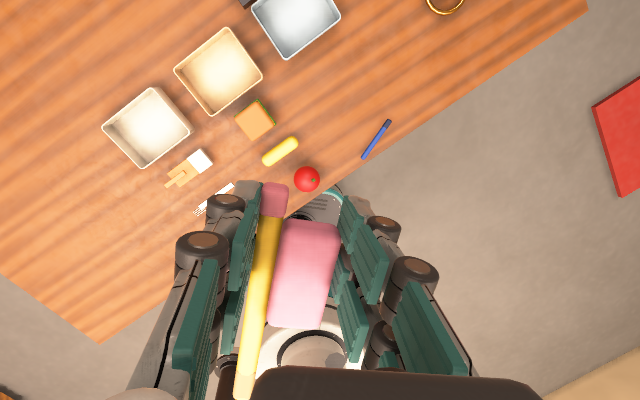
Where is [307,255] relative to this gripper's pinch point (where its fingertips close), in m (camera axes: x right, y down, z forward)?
(0.004, 0.004, 0.004)

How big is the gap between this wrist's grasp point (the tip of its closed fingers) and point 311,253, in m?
0.008

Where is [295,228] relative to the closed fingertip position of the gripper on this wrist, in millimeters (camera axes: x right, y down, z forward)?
(-1, -10, 2)

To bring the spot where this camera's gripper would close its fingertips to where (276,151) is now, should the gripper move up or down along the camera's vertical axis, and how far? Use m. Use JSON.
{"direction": "up", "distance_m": 0.149}

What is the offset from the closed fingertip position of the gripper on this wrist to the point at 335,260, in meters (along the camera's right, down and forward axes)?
(0.018, 0.007, 0.009)

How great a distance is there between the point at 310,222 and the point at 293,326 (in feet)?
0.19

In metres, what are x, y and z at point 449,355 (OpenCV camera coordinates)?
(0.029, 0.034, 0.070)

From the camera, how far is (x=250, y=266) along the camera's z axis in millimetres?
149

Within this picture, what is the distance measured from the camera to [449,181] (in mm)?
1792

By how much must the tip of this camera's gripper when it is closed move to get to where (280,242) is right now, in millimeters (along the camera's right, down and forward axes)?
(-9, -3, 5)

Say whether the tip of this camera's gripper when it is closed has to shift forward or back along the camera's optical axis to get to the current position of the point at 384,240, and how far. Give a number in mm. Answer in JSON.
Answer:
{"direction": "back", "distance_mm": 29}

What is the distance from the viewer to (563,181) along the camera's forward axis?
6.139 feet

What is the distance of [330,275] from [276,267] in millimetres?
27

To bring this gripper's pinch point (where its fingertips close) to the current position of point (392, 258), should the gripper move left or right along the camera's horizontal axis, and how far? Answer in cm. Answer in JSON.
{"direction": "right", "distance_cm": 3.6}

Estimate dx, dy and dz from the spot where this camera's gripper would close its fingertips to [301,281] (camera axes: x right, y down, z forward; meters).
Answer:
(0.001, 0.017, 0.009)

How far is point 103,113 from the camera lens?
2.517ft

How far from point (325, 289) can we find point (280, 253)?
0.101ft

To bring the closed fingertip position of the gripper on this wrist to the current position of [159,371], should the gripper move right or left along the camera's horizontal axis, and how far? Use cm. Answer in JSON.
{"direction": "left", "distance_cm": 1.9}

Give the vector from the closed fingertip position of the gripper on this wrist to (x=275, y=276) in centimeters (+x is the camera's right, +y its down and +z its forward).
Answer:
(-1.2, 1.5, 1.0)

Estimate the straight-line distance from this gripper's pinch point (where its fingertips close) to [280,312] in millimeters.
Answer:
39
